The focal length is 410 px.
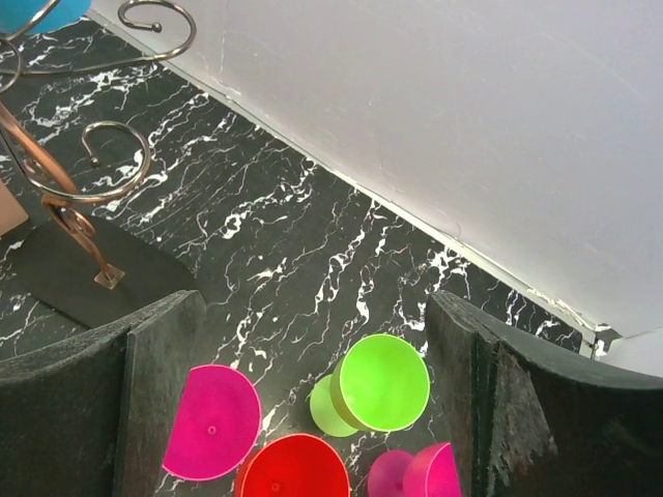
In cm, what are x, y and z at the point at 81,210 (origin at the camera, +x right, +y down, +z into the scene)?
(-33.2, -5.5, 53.5)

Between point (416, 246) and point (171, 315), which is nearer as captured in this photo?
point (171, 315)

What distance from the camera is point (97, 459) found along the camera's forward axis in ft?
0.27

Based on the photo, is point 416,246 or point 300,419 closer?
point 300,419

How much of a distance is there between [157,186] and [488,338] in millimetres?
571

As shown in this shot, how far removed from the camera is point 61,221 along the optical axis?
39.1 centimetres

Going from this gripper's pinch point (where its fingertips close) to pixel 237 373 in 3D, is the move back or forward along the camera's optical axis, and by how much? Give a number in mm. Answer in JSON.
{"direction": "forward", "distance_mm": 183}

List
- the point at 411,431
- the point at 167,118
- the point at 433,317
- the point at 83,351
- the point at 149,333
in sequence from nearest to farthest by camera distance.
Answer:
the point at 83,351 < the point at 149,333 < the point at 433,317 < the point at 411,431 < the point at 167,118

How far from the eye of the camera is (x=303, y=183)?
0.64m

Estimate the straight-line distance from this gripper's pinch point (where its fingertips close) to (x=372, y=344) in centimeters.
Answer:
24.6

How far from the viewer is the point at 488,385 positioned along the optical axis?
0.10 metres

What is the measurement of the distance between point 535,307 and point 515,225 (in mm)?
138

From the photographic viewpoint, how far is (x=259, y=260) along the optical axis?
22.17 inches

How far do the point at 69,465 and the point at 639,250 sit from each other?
2.130 feet

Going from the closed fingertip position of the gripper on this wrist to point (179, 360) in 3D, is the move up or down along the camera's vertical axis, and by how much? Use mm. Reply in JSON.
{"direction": "down", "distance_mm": 18}

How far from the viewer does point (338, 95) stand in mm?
595

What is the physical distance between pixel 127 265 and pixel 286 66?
36.0 centimetres

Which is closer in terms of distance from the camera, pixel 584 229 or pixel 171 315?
pixel 171 315

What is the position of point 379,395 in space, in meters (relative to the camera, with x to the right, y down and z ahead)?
(0.048, 0.144, 0.411)

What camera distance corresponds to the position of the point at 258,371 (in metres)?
0.49

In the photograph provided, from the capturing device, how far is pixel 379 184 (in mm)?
666

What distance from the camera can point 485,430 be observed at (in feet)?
0.32

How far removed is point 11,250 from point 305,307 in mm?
366

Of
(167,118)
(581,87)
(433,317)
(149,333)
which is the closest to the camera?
(149,333)

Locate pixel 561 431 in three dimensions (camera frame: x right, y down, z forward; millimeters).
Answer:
(37, 29, 66)

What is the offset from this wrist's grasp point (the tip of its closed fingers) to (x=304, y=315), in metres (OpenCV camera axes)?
(-0.029, 0.067, 0.393)

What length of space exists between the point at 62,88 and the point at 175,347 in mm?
672
